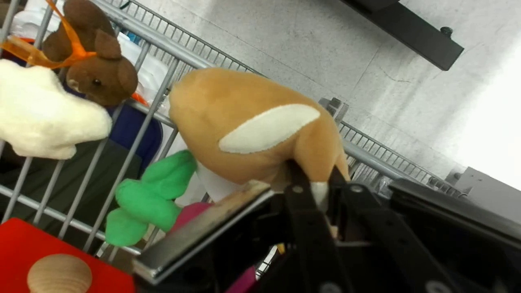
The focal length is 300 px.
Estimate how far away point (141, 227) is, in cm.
21.0
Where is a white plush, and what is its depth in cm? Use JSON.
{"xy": [49, 114], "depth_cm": 17.2}
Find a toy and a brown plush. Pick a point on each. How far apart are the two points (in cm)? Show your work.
Toy: pixel (240, 101), depth ≈ 15.1 cm
Brown plush: pixel (103, 87), depth ≈ 16.9 cm
Offset in the image plane ≈ 7.9 cm
Depth offset = 16.9 - 15.1 = 1.8 cm
Distance = sqrt(offset in the image plane^2 + depth offset^2) = sqrt(7.9^2 + 1.8^2) = 8.1 cm
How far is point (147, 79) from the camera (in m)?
0.592
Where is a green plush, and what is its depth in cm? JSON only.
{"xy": [148, 201], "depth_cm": 19.5}
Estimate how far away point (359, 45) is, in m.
0.890
